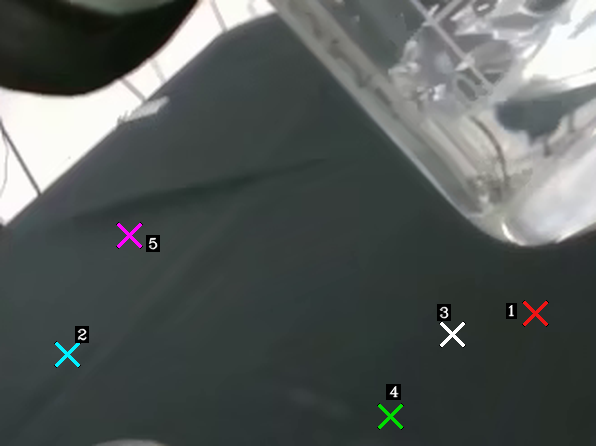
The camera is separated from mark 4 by 38.1cm.
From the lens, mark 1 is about 39.2cm away.
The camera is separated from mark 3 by 40.7cm.
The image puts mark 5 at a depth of 66.4cm.
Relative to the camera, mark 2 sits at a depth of 55.5cm.
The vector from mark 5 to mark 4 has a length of 31.9cm.
